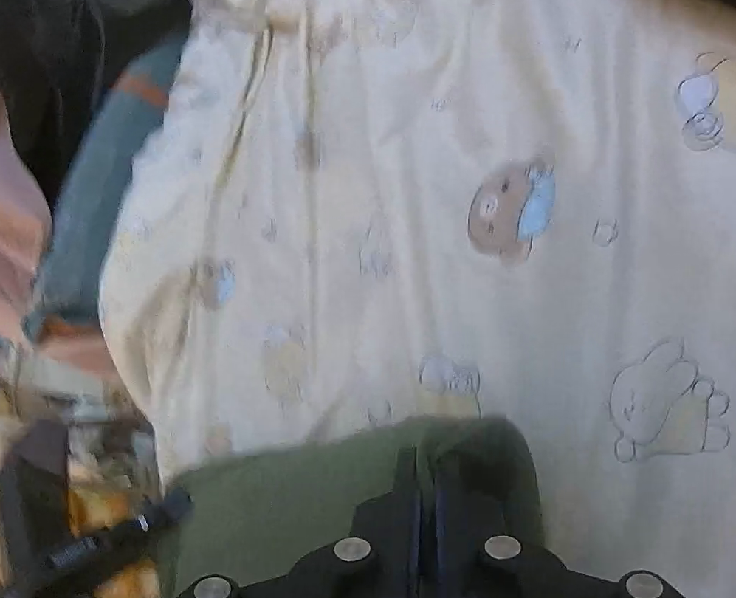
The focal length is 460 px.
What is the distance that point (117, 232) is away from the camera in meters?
0.503

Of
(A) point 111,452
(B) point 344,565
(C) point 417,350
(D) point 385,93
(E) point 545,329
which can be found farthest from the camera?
(A) point 111,452

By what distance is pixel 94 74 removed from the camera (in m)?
0.660

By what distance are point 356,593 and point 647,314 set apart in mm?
130

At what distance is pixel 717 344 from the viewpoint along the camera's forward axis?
0.112 meters

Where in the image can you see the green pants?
(300, 502)

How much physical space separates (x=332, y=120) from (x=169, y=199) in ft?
0.823

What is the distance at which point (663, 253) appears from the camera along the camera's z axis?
5.29 inches

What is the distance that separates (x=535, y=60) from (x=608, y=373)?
0.161 metres

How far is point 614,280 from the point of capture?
0.148m

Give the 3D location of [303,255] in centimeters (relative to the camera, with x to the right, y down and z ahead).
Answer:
(-4.6, -3.1, 31.7)

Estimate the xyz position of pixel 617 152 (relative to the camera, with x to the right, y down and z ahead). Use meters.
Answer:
(0.097, -0.062, 0.156)

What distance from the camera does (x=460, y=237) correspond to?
0.214 m

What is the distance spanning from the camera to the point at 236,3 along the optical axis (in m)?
0.612

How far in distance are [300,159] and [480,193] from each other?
0.194m

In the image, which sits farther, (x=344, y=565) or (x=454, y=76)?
(x=454, y=76)

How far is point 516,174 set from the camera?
0.196 metres

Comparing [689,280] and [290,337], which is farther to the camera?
[290,337]
